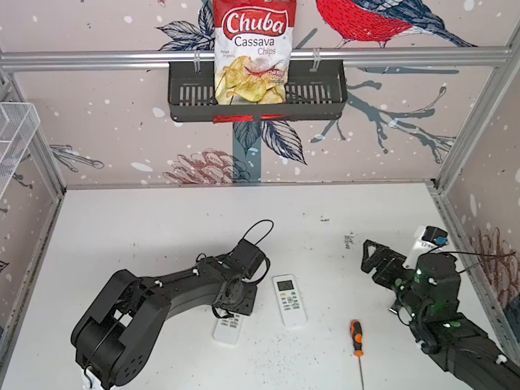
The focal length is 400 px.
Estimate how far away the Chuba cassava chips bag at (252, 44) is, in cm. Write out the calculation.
Real size: about 16.6 cm
Endpoints: (214, 44), (290, 44)
Apparent size = 290 - 214 = 76 px
Distance = focal length * real size / apparent size = 400 * 16.6 / 76 = 87.4 cm
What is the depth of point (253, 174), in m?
1.257
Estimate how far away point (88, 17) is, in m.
0.905
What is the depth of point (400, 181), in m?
1.281
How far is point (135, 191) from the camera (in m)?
1.249
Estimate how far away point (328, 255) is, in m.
1.075
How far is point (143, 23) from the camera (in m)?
0.916
